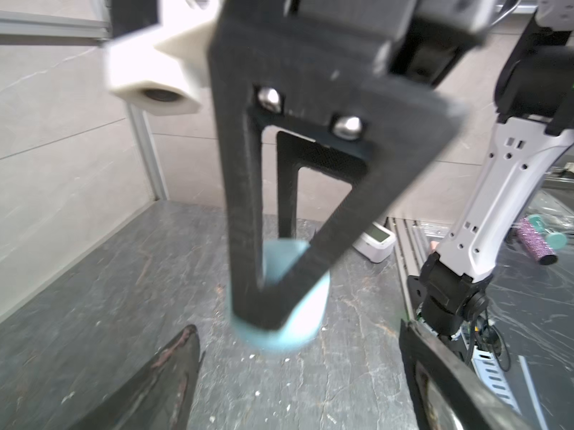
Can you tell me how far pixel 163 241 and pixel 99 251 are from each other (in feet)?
0.447

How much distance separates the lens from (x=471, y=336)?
0.403m

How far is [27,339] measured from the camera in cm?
43.4

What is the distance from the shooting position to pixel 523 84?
0.231m

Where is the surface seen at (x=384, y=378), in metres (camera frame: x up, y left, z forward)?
(-0.232, -0.149, 0.366)

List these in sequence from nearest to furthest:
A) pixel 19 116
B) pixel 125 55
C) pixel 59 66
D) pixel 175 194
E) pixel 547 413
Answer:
pixel 125 55 < pixel 547 413 < pixel 19 116 < pixel 59 66 < pixel 175 194

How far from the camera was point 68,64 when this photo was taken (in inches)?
20.81

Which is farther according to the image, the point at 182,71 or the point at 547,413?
the point at 547,413

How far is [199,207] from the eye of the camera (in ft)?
2.440

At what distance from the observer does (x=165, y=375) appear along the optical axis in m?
0.073

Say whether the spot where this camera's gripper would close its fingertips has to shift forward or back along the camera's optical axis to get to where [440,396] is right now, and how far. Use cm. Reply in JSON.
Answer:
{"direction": "back", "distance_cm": 1.7}

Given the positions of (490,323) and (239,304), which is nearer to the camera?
(239,304)

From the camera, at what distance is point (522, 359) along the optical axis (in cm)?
37.6

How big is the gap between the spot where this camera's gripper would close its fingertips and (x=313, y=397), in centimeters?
32.3

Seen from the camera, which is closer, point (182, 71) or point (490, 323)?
point (182, 71)

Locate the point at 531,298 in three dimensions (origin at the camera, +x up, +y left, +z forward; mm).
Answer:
(-159, -500, 463)

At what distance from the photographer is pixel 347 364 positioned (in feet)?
1.258

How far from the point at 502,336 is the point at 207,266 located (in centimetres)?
58.4

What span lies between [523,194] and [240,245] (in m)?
0.348

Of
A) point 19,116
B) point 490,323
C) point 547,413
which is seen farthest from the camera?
point 19,116

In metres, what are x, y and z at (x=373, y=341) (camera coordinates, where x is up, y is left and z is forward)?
(-0.201, -0.150, 0.410)

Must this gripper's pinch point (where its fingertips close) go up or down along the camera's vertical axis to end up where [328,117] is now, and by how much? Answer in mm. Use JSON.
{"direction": "up", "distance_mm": 69}

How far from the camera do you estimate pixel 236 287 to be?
3.13 inches

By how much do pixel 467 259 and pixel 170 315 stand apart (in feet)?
1.615

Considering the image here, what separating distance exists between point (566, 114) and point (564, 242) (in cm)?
57.7

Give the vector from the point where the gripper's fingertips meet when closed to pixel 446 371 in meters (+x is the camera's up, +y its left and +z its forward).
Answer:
(0.002, -0.043, -0.024)

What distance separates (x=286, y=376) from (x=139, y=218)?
0.569 m
